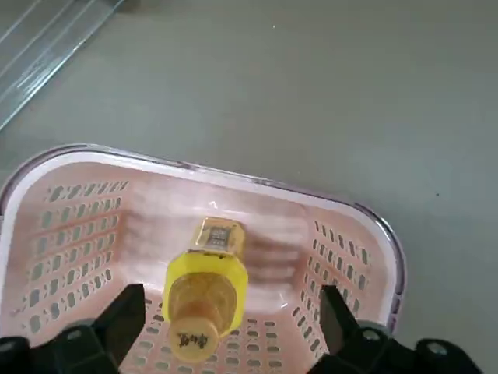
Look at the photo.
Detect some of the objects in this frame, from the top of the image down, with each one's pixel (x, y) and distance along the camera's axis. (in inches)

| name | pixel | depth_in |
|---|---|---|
| clear plastic container | [37, 37] | 13.9 |
| pink plastic basket | [80, 224] | 11.4 |
| yellow plastic bottle | [205, 287] | 7.6 |

